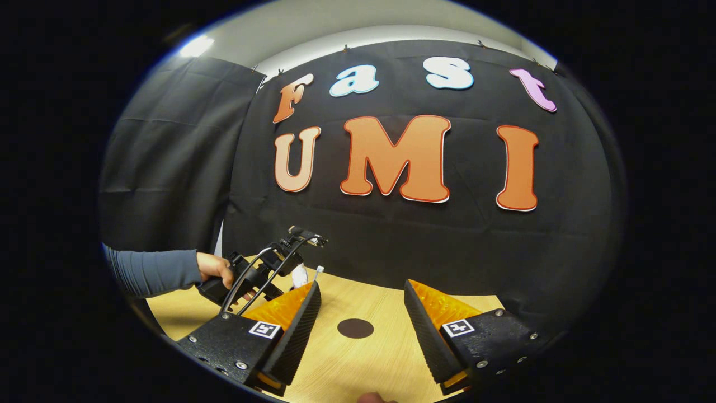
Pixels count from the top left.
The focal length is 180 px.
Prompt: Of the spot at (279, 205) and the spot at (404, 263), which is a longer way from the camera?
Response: spot at (279, 205)

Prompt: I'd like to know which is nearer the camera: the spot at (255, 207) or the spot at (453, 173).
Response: spot at (453, 173)

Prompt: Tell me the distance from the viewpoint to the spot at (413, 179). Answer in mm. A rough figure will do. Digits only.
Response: 505

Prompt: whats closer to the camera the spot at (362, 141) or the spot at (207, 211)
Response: spot at (362, 141)

